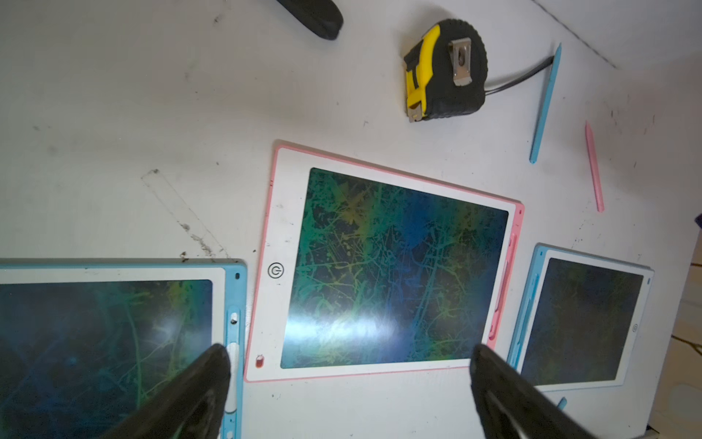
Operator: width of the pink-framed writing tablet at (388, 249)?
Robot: about 19.1cm
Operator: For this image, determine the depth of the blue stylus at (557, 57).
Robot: about 28.1cm
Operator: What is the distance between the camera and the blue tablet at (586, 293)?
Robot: about 35.1cm
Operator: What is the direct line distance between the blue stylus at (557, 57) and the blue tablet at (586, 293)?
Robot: about 30.1cm
